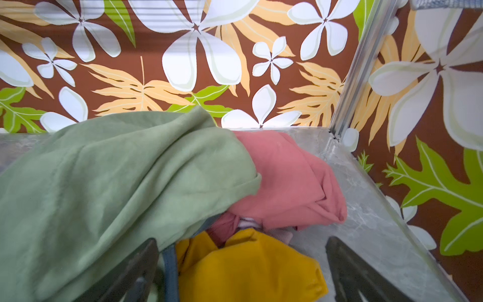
To reach the red cloth at <299, 198>, the sage-green cloth at <129, 177> would have to move horizontally in the image, toward the right.
To reach the yellow cloth at <257, 269>, the sage-green cloth at <129, 177> would have to move horizontally in the image, toward the right.
the depth move for the yellow cloth at <257, 269> to reach the sage-green cloth at <129, 177>, relative to the camera, is closer
the on-screen vertical direction for getting the yellow cloth at <257, 269> to the sage-green cloth at <129, 177> is up
toward the red cloth at <299, 198>, the camera-relative depth direction for the sage-green cloth at <129, 177>: farther
Considering only the image's vertical axis, the way the red cloth at <299, 198> lies from the yellow cloth at <257, 269> is up.
